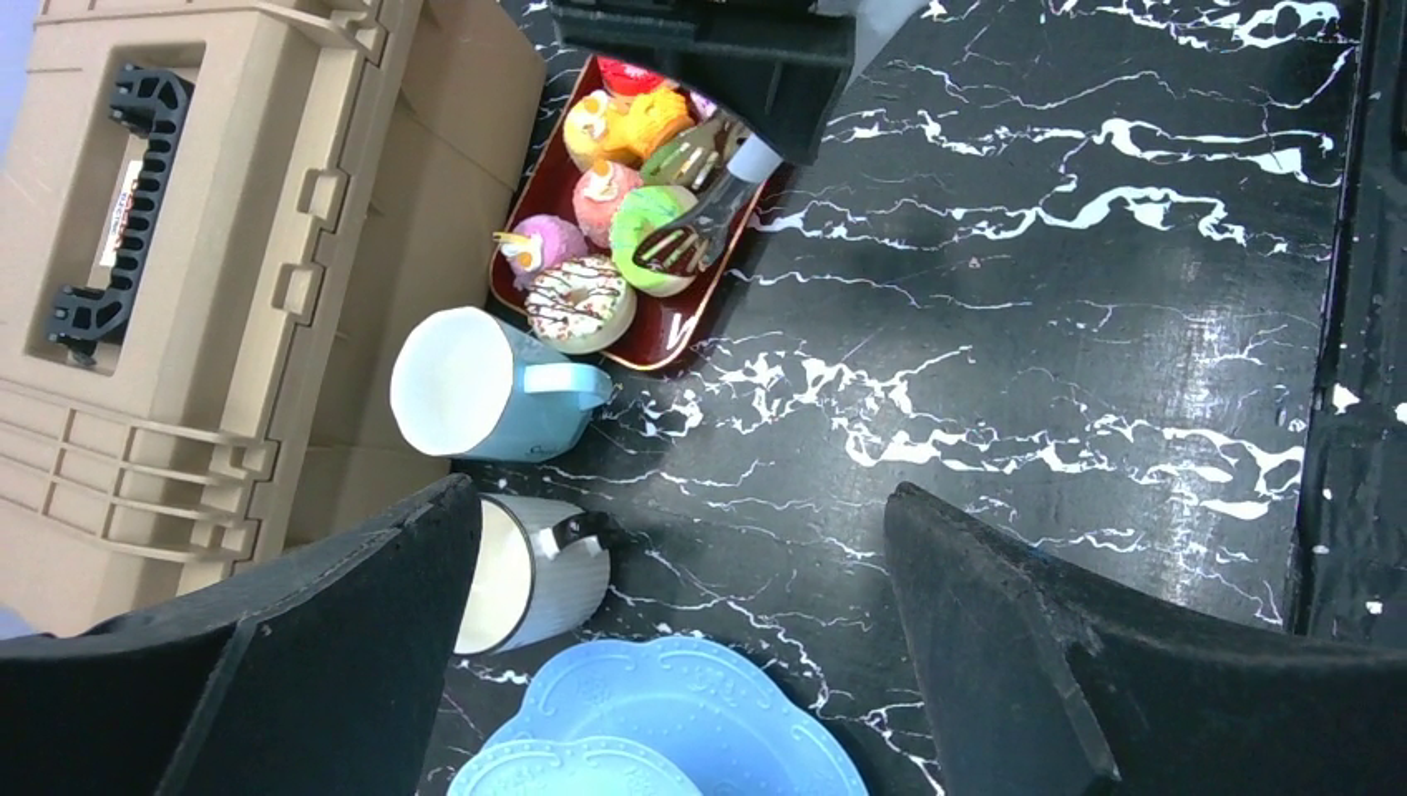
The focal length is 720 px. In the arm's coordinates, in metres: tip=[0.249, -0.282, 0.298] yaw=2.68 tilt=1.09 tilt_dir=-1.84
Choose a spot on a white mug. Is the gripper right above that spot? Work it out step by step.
White mug: pixel (545, 556)
Where the gripper would land: (856, 520)
Gap right in the picture ≈ -0.153 m
Gap up in the picture ≈ -0.020 m
Picture right, in the arm's axes = (cos(yaw), sin(yaw)) = (cos(2.68), sin(2.68)) = (-0.895, 0.445)
Picture up, in the arm's axes = (-sin(yaw), cos(yaw)) = (-0.445, -0.895)
Move = gap right × picture right + gap up × picture up = -0.153 × (-0.895, 0.445) + (-0.020) × (-0.445, -0.895) = (0.146, -0.050) m
Target = tip + move = (0.249, -0.282) + (0.146, -0.050) = (0.395, -0.332) m
Length of the move = √(0.146² + (-0.050)²) = 0.154 m
Lined up (within 0.02 m)? 0.154 ≥ 0.02, so no
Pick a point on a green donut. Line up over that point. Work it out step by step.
Green donut: pixel (657, 203)
Where the gripper would land: (856, 520)
Gap right in the picture ≈ -0.100 m
Gap up in the picture ≈ 0.184 m
Picture right, in the arm's axes = (cos(yaw), sin(yaw)) = (cos(2.68), sin(2.68)) = (-0.895, 0.445)
Picture up, in the arm's axes = (-sin(yaw), cos(yaw)) = (-0.445, -0.895)
Move = gap right × picture right + gap up × picture up = -0.100 × (-0.895, 0.445) + 0.184 × (-0.445, -0.895) = (0.008, -0.209) m
Target = tip + move = (0.249, -0.282) + (0.008, -0.209) = (0.257, -0.491) m
Length of the move = √(0.008² + (-0.209)²) = 0.209 m
Lined up before moving (within 0.02 m)? 0.209 ≥ 0.02, so no
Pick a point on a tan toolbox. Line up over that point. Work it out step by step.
Tan toolbox: pixel (203, 446)
Where the gripper would land: (856, 520)
Gap right in the picture ≈ -0.275 m
Gap up in the picture ≈ 0.031 m
Picture right, in the arm's axes = (cos(yaw), sin(yaw)) = (cos(2.68), sin(2.68)) = (-0.895, 0.445)
Picture up, in the arm's axes = (-sin(yaw), cos(yaw)) = (-0.445, -0.895)
Move = gap right × picture right + gap up × picture up = -0.275 × (-0.895, 0.445) + 0.031 × (-0.445, -0.895) = (0.232, -0.150) m
Target = tip + move = (0.249, -0.282) + (0.232, -0.150) = (0.481, -0.432) m
Length of the move = √(0.232² + (-0.150)²) = 0.276 m
Lined up before moving (within 0.02 m)? 0.276 ≥ 0.02, so no
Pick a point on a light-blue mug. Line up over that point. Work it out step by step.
Light-blue mug: pixel (495, 398)
Where the gripper would land: (856, 520)
Gap right in the picture ≈ -0.172 m
Gap up in the picture ≈ 0.063 m
Picture right, in the arm's axes = (cos(yaw), sin(yaw)) = (cos(2.68), sin(2.68)) = (-0.895, 0.445)
Picture up, in the arm's axes = (-sin(yaw), cos(yaw)) = (-0.445, -0.895)
Move = gap right × picture right + gap up × picture up = -0.172 × (-0.895, 0.445) + 0.063 × (-0.445, -0.895) = (0.126, -0.133) m
Target = tip + move = (0.249, -0.282) + (0.126, -0.133) = (0.375, -0.415) m
Length of the move = √(0.126² + (-0.133)²) = 0.183 m
Lined up before moving (within 0.02 m)? 0.183 ≥ 0.02, so no
